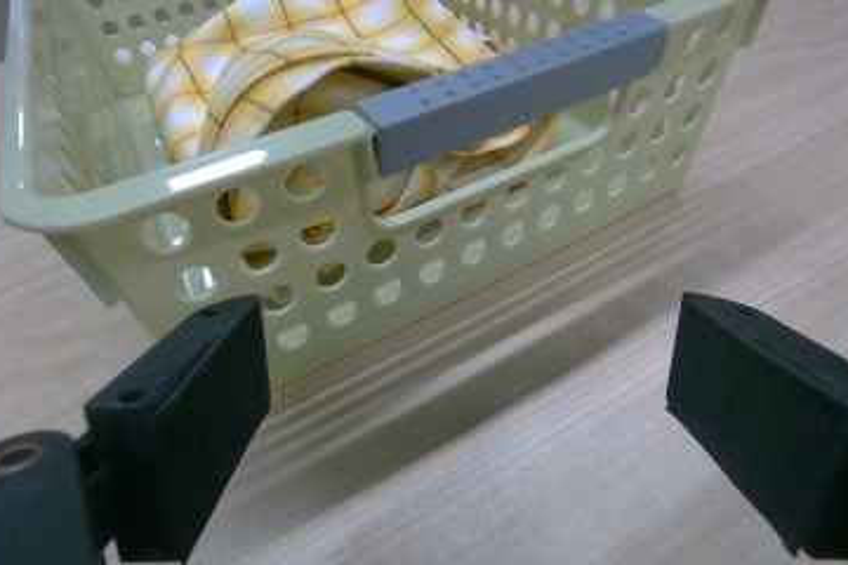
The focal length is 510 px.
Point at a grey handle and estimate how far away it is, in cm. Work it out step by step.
Location: (444, 111)
Opposite edges: (506, 52), (529, 121)
Apparent size = √((529 - 506)² + (121 - 52)²) = 73 px
Physical size ≈ 1.6 cm
Depth = focal length · physical size / apparent size = 510 · 1.6 / 73 = 11.2 cm
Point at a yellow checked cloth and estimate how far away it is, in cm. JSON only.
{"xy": [281, 62], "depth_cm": 15.9}
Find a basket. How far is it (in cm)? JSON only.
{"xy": [121, 208], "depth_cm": 8.5}
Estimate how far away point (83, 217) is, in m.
0.084
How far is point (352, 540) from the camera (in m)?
0.124
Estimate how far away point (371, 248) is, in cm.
13.4
